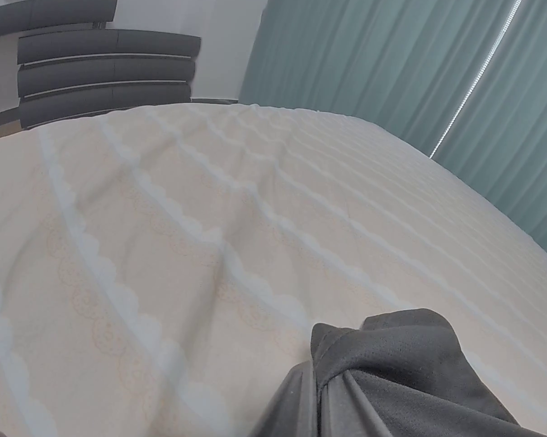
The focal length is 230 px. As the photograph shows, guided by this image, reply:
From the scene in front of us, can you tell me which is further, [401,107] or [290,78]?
[290,78]

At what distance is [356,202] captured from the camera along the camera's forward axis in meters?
0.310

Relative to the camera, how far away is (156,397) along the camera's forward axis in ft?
0.295

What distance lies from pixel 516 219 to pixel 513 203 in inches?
3.83

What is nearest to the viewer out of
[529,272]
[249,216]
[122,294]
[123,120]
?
[122,294]

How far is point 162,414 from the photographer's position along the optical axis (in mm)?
85

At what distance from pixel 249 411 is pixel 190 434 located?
31 millimetres

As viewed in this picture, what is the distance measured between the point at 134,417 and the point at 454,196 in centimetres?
78.7

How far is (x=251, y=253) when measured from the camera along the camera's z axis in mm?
185

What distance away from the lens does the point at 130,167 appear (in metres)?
0.229

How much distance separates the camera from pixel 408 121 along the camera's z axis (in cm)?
121.3

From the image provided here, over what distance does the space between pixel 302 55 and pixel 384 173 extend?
5.028 ft

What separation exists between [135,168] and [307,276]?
20.2cm

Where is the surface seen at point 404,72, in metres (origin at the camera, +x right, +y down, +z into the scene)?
(0.723, -0.895, 1.139)

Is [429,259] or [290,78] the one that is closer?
[429,259]

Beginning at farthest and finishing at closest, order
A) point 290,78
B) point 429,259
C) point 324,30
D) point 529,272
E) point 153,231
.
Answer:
point 290,78
point 324,30
point 529,272
point 429,259
point 153,231

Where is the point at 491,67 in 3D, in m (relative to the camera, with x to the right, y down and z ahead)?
(1.084, -0.857, 0.796)

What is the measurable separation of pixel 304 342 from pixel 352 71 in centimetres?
166.7

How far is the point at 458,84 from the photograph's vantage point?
3.131ft

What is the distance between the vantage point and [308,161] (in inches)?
14.68

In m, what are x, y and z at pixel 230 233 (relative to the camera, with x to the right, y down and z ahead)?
(-0.036, 0.012, 0.195)

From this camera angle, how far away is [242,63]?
1.849m
